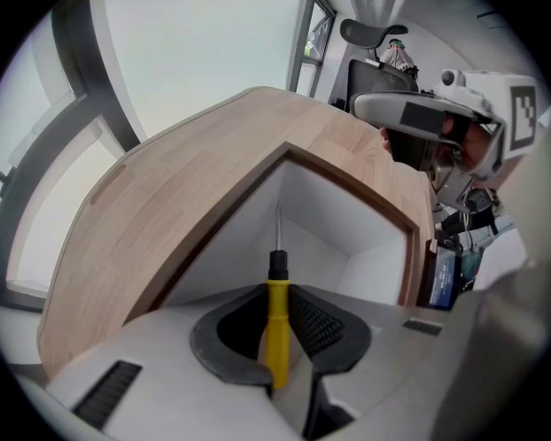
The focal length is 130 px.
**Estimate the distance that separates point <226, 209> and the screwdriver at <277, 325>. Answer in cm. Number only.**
10.3

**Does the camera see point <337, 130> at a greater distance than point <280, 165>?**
Yes.

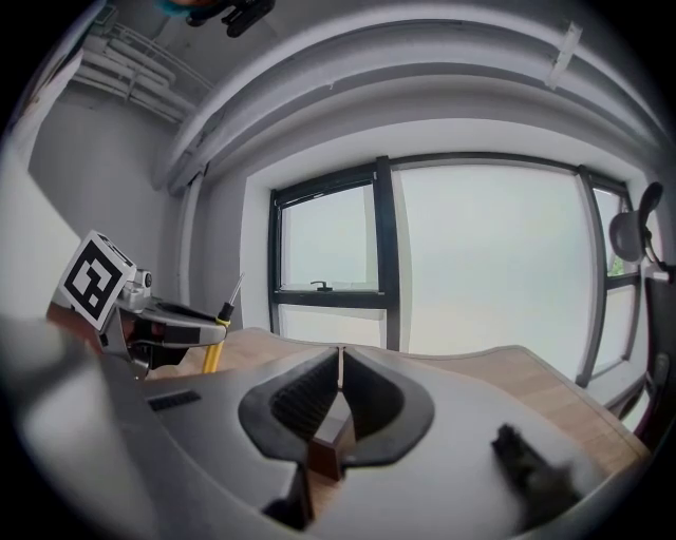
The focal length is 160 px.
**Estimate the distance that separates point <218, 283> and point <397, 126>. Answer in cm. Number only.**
159.6

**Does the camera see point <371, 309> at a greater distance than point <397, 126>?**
Yes.

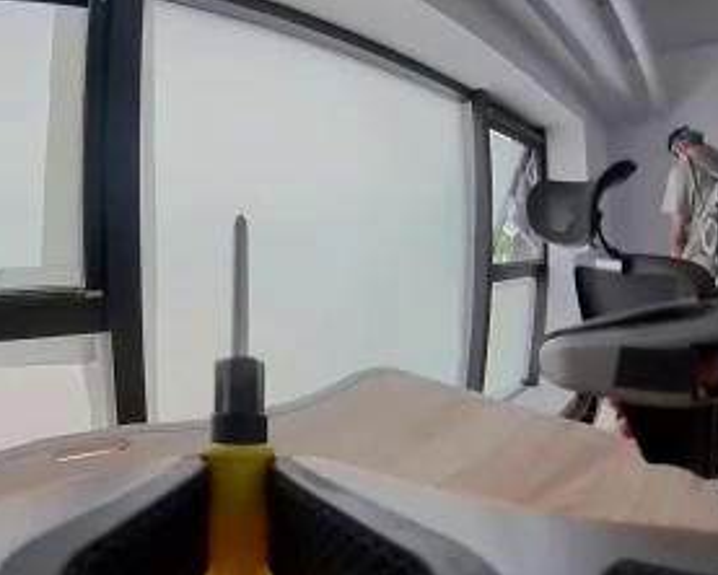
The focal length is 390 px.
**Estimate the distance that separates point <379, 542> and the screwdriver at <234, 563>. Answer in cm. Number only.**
5.4

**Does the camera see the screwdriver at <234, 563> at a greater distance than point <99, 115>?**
No.

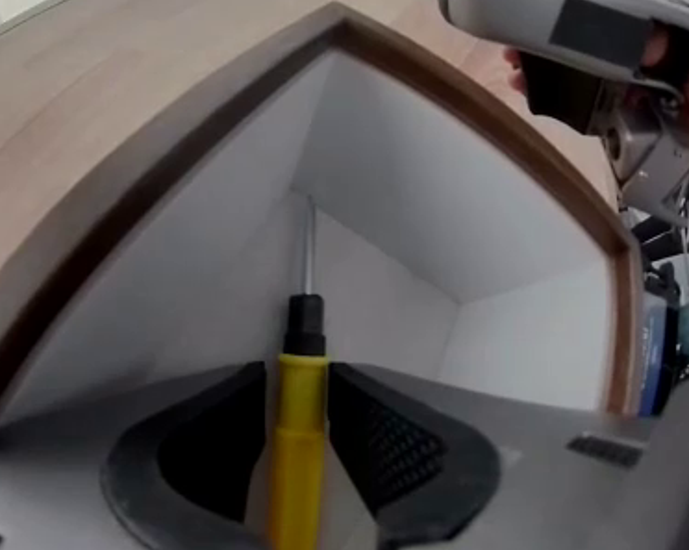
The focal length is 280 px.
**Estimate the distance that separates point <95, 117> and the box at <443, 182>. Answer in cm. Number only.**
19.3

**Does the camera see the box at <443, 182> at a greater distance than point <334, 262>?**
No.

